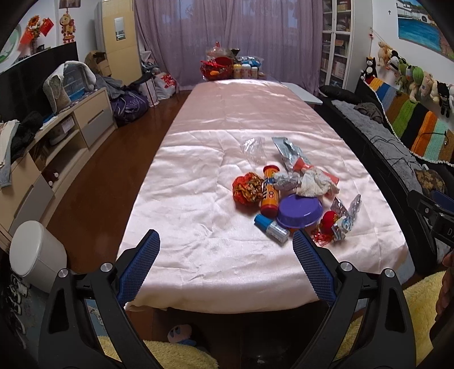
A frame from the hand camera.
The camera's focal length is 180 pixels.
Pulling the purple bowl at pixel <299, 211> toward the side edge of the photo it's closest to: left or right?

right

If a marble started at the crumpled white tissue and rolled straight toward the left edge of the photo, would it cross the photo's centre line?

yes

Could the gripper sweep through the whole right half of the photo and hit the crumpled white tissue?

yes

